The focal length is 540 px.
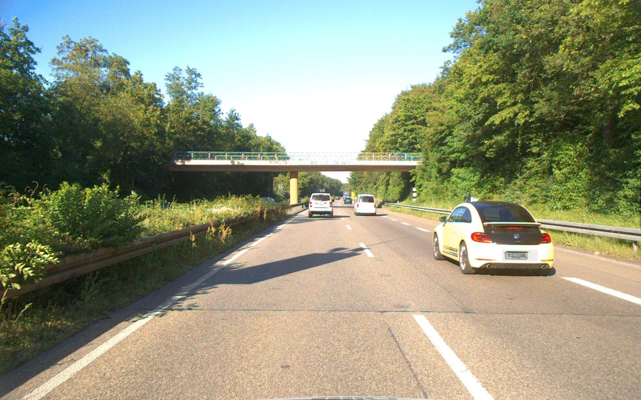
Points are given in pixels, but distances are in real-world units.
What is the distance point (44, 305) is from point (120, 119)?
38.7 meters

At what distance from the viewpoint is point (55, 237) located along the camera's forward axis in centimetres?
665

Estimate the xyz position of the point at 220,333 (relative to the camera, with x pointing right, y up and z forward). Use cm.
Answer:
(-120, -148, 615)

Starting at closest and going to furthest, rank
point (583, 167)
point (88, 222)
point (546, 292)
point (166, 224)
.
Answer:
1. point (88, 222)
2. point (546, 292)
3. point (166, 224)
4. point (583, 167)

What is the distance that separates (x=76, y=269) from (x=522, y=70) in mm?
22534

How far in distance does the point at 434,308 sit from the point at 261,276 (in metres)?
3.90

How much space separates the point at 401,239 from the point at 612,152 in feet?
33.9

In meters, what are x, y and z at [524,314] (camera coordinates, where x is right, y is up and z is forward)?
(2.65, -1.50, 7.19)

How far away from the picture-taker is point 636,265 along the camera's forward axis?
1276cm

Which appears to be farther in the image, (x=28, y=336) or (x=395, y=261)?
(x=395, y=261)

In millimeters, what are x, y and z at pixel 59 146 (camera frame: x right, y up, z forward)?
(-18673, 3354, 37874)

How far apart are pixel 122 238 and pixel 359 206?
3772cm

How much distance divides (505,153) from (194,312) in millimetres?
32016

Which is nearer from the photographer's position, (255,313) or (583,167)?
(255,313)

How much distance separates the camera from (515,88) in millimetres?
27768

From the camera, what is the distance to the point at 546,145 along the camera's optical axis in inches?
1156

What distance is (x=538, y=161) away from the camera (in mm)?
29524

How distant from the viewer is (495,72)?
29163 millimetres

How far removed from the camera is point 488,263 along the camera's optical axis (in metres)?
9.89

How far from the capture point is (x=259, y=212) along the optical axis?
2384 centimetres

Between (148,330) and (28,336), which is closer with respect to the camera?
(28,336)

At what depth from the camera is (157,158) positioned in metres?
55.8

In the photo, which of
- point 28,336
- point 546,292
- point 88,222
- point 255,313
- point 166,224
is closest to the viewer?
point 28,336
